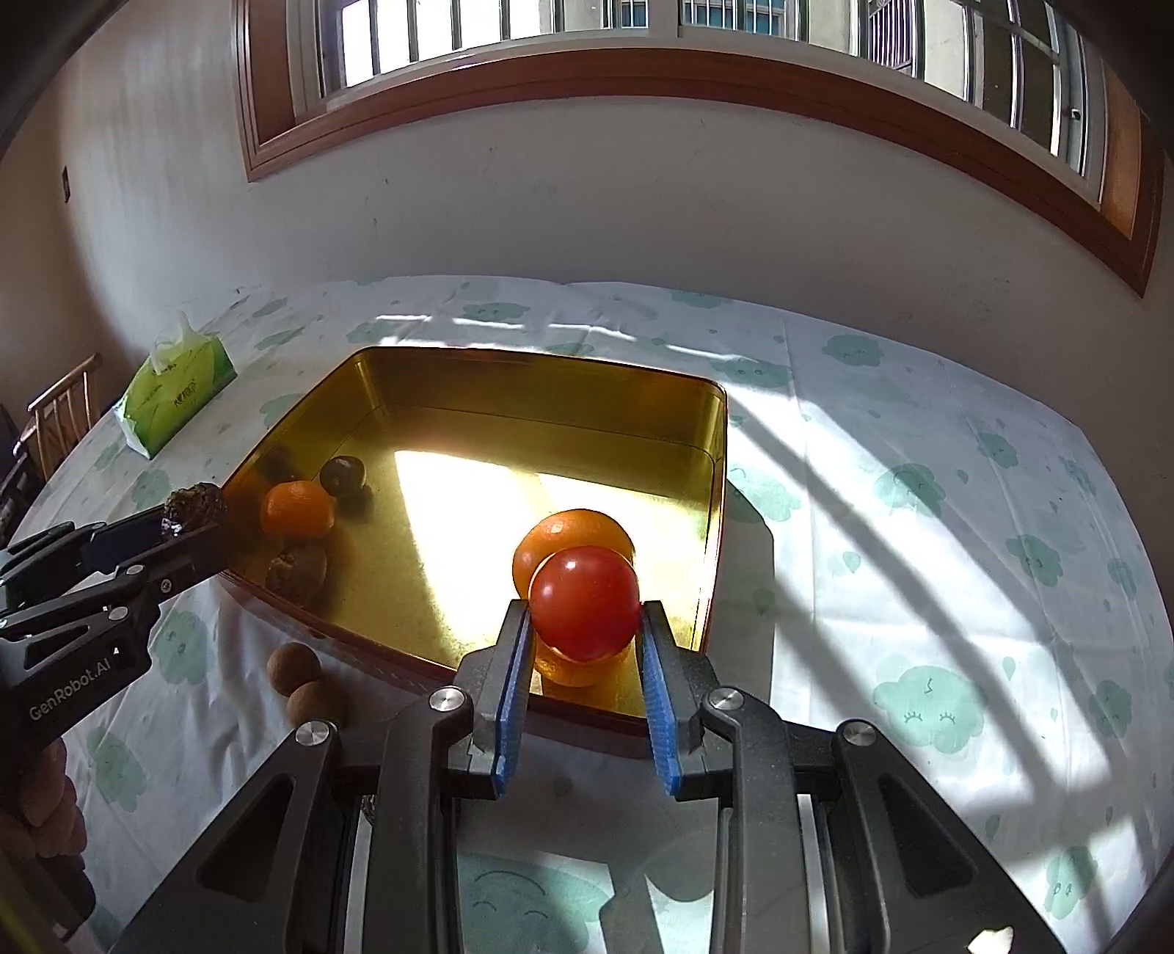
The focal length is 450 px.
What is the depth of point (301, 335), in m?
0.411
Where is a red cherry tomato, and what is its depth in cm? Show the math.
Location: (585, 594)
Edges: (577, 546), (592, 661)
Span in pixels = sqrt((592 - 577)**2 + (661 - 546)**2) = 116 px
Real span ~ 2.9 cm
Depth = focal length * real span / span in pixels = 450 * 2.9 / 116 = 11.2 cm
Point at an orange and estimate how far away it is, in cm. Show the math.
Location: (569, 528)
Edges: (512, 565), (622, 528)
Span in pixels = sqrt((622 - 512)**2 + (565 - 528)**2) = 116 px
Real span ~ 3.9 cm
Depth = focal length * real span / span in pixels = 450 * 3.9 / 116 = 15.1 cm
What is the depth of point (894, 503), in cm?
22.8
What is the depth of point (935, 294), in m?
0.398
